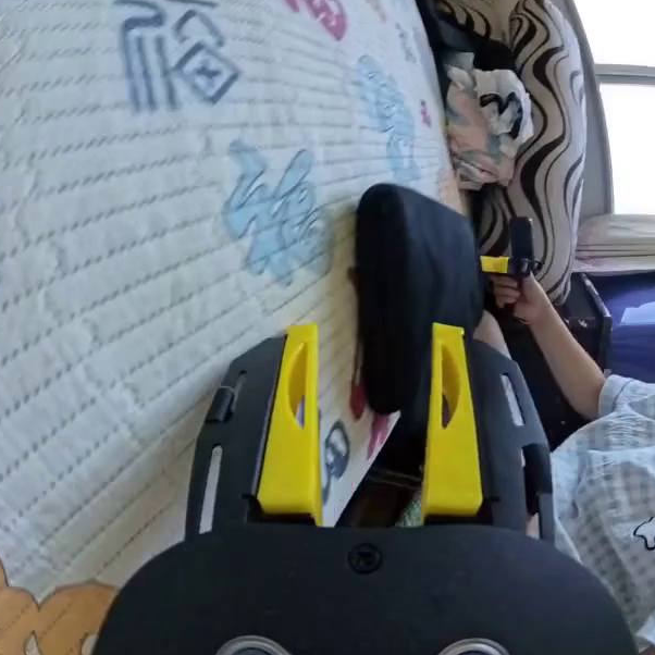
The range from the camera to point (392, 246) is 25.1cm.
In this image, the depth of point (262, 160) is roughly 17.4cm.
From the camera's viewpoint, the closer of point (127, 144) and point (246, 62) is point (127, 144).
Of point (412, 100) and point (161, 254), the more remote from the camera is point (412, 100).
The camera is separated from point (248, 75) by 15.4cm.
